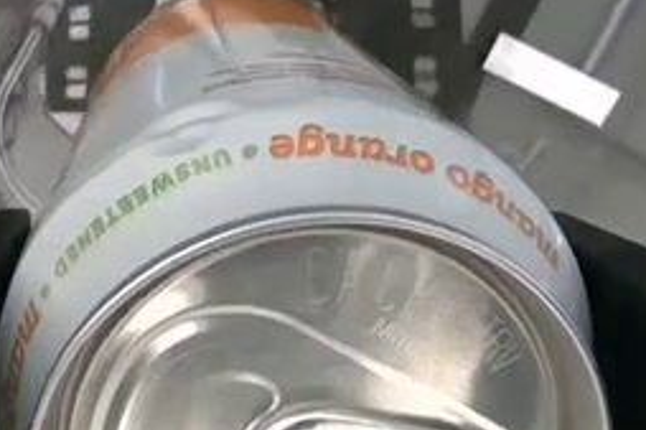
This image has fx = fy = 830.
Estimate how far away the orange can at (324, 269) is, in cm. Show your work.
Actual size ≈ 5.5 cm
Edges: (16, 269), (576, 269)
Size in the image = 576 − 16 = 560 px
Depth = focal length × actual size ÷ size in the image = 830 × 5.5 ÷ 560 = 8.2 cm
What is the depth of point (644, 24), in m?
0.183
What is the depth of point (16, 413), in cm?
7.7
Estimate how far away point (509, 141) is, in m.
0.189
